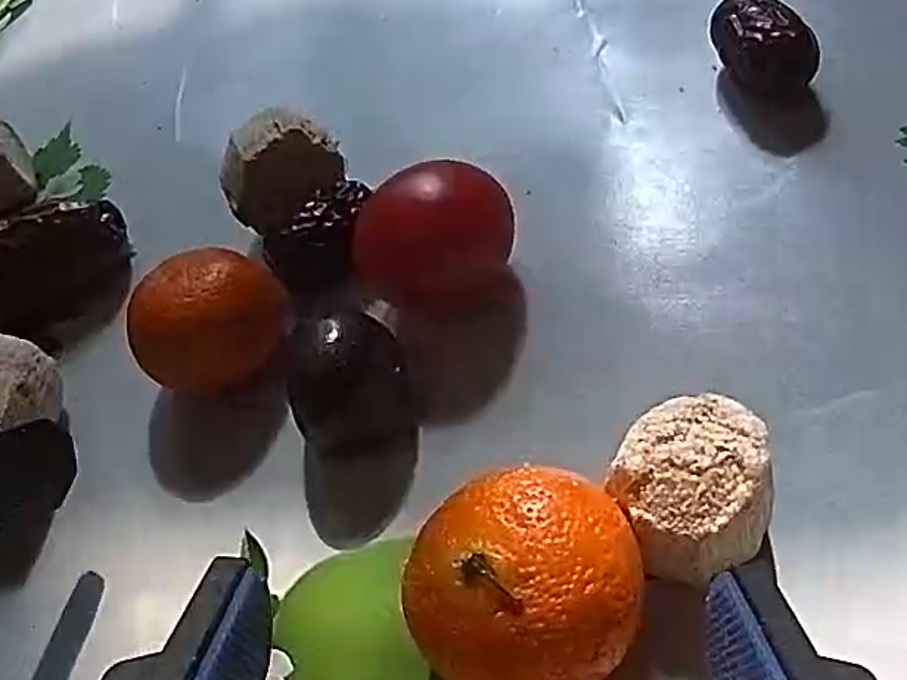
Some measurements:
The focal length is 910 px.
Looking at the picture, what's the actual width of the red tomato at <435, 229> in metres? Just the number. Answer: 0.030
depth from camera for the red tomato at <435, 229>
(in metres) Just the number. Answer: 0.164
